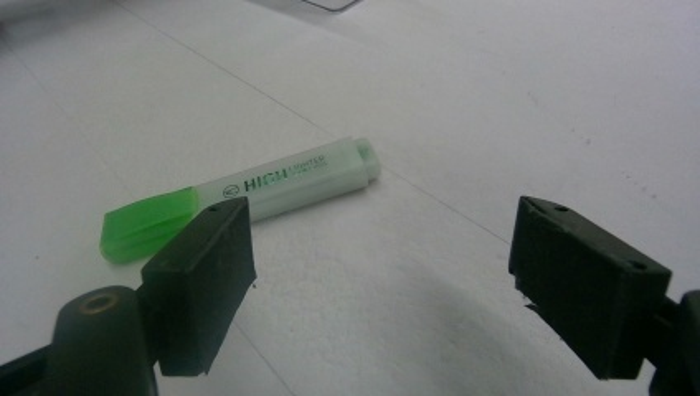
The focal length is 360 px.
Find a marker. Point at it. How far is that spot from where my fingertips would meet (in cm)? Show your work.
Where the fingertips would meet: pixel (377, 218), depth ~ 11.2 cm
Marker: pixel (334, 169), depth ~ 15.5 cm
Forward = object depth - fingertip depth = 15.5 - 11.2 = 4.3 cm
Right of the fingertips ~ -1.5 cm
Down from the fingertips ~ -1.9 cm
Total distance = sqrt(forward**2 + right**2 + down**2) = sqrt(4.3**2 + (-1.5)**2 + (-1.9)**2) = 4.9 cm
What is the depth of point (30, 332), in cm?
14.0
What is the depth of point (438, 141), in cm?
17.8
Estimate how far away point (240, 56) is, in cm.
24.7
